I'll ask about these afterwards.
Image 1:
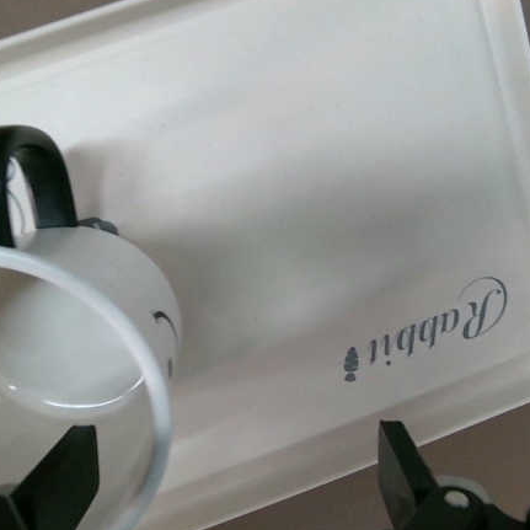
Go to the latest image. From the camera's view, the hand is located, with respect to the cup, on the right.
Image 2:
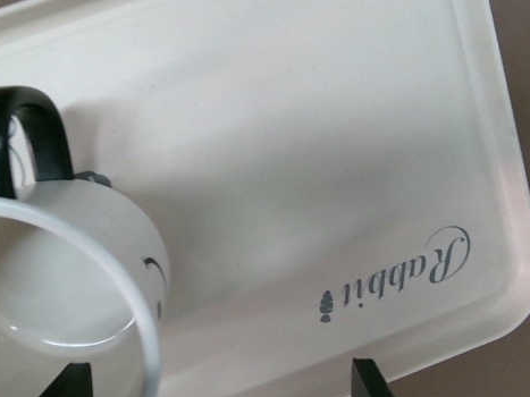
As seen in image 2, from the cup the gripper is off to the right.
